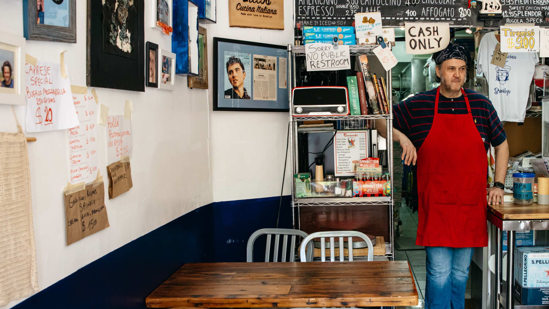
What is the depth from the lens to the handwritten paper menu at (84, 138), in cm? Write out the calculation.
Edge pixels: (81, 93), (83, 182)
Physical size parallel to the image plane ≈ 32.9 cm
Apparent size = √((83 − 81)² + (182 − 93)²) = 89 px
Focal length ≈ 570 px
Distance from the camera = focal length × physical size ÷ apparent size = 570 × 32.9 ÷ 89 = 210.7 cm
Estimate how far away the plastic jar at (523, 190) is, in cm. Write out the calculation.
Edge pixels: (523, 172), (523, 204)
Physical size parallel to the image plane ≈ 23.1 cm
Apparent size = 204 − 172 = 32 px
Distance from the camera = focal length × physical size ÷ apparent size = 570 × 23.1 ÷ 32 = 411.5 cm
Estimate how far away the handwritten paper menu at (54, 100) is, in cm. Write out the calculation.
Edge pixels: (48, 62), (48, 130)
Physical size parallel to the image plane ≈ 22.3 cm
Apparent size = 130 − 62 = 68 px
Distance from the camera = focal length × physical size ÷ apparent size = 570 × 22.3 ÷ 68 = 186.9 cm
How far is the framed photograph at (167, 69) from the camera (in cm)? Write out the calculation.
Edge pixels: (167, 51), (166, 89)
Physical size parallel to the image plane ≈ 20.4 cm
Apparent size = √((167 − 166)² + (89 − 51)²) = 38 px
Distance from the camera = focal length × physical size ÷ apparent size = 570 × 20.4 ÷ 38 = 306.0 cm
